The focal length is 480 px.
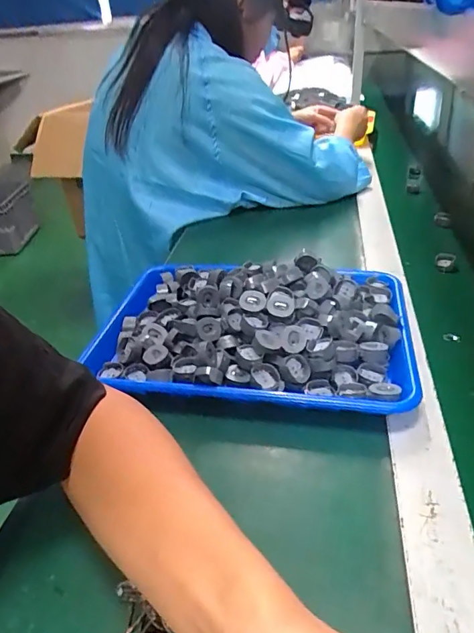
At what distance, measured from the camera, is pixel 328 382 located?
466mm

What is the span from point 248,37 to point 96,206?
1.487ft

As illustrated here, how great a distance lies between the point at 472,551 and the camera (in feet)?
1.073

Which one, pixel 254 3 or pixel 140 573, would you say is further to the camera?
pixel 254 3

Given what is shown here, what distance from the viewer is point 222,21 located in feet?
2.932

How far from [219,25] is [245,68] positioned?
120mm

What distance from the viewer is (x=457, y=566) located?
319mm

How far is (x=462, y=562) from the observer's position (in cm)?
32.0

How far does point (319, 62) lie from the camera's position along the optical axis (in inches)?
91.08

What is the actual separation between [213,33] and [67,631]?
3.104 ft

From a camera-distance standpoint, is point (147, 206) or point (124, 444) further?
point (147, 206)

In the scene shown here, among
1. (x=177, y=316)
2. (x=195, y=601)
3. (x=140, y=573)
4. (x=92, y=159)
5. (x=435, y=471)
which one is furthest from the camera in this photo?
(x=92, y=159)

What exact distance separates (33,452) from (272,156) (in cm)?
70.5

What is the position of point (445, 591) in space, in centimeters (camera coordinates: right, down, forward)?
(13.3, 17.5, 30.7)

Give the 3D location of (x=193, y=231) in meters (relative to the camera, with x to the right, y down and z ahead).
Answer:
(-0.081, -0.158, 0.889)

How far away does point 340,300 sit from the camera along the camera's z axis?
0.547 meters

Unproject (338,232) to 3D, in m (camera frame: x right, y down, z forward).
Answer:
(0.175, -0.145, 0.834)

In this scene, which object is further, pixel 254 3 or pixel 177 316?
pixel 254 3

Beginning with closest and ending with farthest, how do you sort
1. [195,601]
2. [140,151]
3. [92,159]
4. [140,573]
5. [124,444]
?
1. [195,601]
2. [140,573]
3. [124,444]
4. [140,151]
5. [92,159]

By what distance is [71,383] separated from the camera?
321 mm

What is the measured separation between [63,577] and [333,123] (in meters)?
1.159

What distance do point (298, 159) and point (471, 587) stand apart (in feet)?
2.352

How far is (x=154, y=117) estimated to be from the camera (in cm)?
85.9
